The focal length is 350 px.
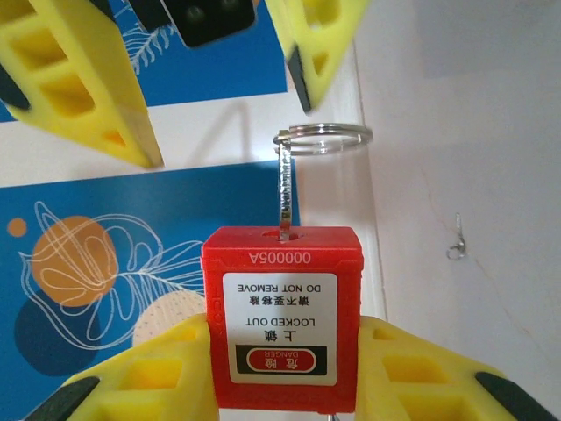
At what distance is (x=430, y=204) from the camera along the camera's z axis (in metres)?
0.351

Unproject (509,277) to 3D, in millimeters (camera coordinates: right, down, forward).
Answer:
(155, 46, 231)

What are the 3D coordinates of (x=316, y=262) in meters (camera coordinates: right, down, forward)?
(0.008, 0.012, 0.078)

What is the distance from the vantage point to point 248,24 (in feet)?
0.607

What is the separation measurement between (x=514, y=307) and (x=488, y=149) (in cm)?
10.9

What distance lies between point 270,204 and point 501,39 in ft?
1.451

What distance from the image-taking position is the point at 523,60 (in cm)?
19.9

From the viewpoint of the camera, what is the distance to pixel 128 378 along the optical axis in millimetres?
64

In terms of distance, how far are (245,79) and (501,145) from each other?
1.665ft

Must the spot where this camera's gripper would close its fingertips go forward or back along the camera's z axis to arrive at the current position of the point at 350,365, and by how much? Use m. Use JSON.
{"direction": "back", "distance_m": 0.022}

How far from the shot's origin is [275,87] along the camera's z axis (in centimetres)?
63.7

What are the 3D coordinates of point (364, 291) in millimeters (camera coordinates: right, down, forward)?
(143, 140, 593)

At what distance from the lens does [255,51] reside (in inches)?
25.43

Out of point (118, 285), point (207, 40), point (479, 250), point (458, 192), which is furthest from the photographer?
point (118, 285)

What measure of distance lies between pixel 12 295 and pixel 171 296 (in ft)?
0.976

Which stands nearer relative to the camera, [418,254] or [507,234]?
[507,234]

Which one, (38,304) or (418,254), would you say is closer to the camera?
(418,254)

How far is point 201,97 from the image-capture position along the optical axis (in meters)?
0.643

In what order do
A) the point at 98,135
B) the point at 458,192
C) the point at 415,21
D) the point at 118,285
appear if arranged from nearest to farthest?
the point at 98,135, the point at 458,192, the point at 415,21, the point at 118,285

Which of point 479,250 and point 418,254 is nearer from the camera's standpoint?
point 479,250

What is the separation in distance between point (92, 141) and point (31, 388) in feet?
2.375

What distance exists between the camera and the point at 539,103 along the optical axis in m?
0.190

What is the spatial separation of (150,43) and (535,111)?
0.668m

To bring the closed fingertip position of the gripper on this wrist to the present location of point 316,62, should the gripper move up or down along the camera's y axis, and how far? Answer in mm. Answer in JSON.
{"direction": "up", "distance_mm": 79}

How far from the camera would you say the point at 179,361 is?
7.0cm

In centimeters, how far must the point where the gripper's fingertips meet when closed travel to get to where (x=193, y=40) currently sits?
16.1

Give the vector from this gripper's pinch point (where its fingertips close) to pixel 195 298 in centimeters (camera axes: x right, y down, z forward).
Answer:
(-15.2, 12.2, 51.5)
